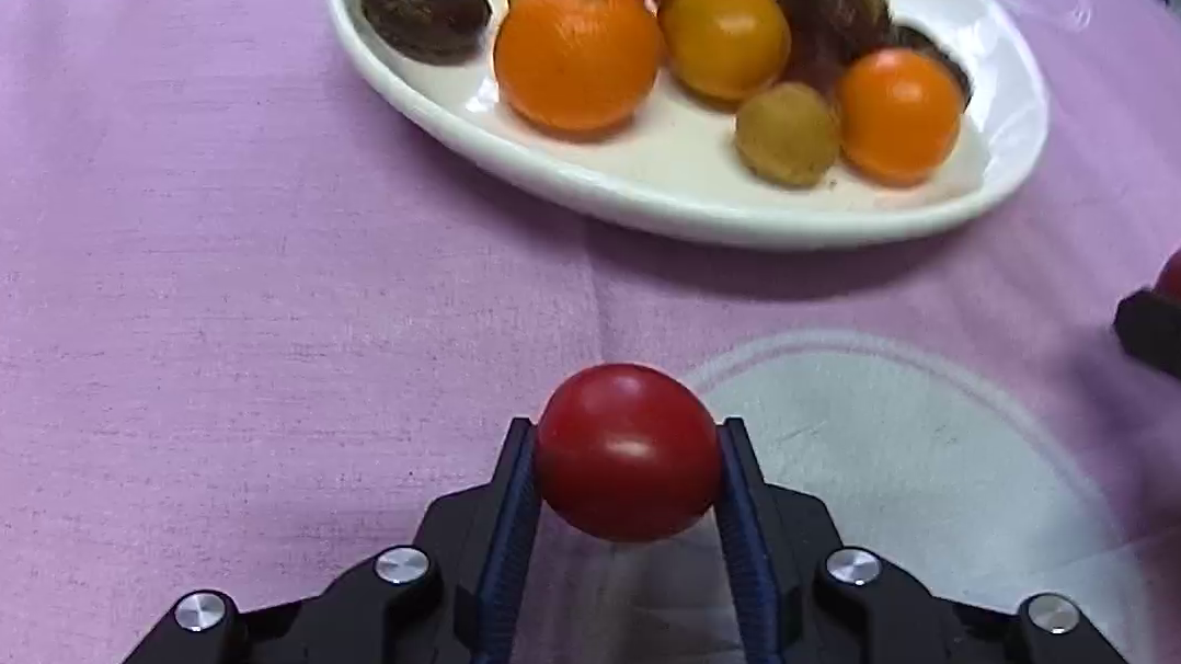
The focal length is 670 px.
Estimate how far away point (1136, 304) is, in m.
0.131
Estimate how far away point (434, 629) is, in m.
0.070
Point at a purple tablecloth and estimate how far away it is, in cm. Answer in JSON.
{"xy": [142, 266], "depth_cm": 14.8}
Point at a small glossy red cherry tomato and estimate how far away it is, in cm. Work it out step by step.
Location: (627, 453)
Opposite edges: (536, 454), (720, 454)
Size in pixels = 720 - 536 = 184 px
True size ≈ 3.0 cm
Distance from the camera = focal length * true size / size in pixels = 670 * 3.0 / 184 = 10.9 cm
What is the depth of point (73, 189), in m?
0.157
